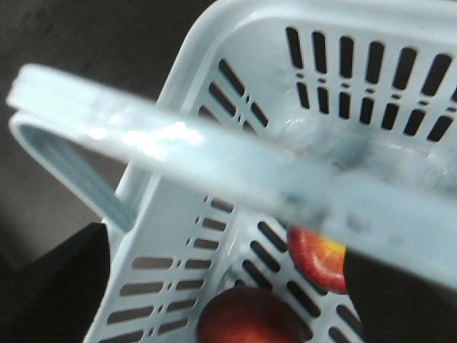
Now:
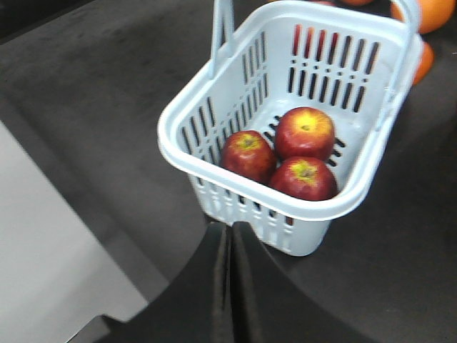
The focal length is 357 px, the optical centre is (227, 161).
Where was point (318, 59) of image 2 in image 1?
[347, 75]
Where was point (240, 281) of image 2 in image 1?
on the gripper
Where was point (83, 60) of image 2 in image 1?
hidden
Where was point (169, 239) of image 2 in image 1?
out of view
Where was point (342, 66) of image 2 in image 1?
[399, 87]
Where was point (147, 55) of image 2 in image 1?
[88, 46]
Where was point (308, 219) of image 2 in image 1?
out of view
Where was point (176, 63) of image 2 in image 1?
[129, 54]
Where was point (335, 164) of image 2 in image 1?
hidden
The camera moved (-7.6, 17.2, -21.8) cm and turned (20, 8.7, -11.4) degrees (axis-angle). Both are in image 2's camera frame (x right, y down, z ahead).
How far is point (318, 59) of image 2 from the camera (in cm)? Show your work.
Match in image 1: (347, 75)
Lens distortion: small
Corrected for the turn = (347, 75) rotated by (-20, -8.7, 11.4) degrees = (290, 221)
Disparity in y = 221 - 59 = 162 px
Pixels from centre = 221 - 161 = 60 px
Depth = (focal length * move down - pixels from centre * move ahead) / disparity = (357 * 17.2 - 60 * (-21.8)) / 162 = (6140.4 - (-1308)) / 162 = 7448.4 / 162 = 46.0 cm
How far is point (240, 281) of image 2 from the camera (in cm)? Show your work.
Match in image 1: it moves with the camera, so can't triangulate
Depth: about 8.7 cm
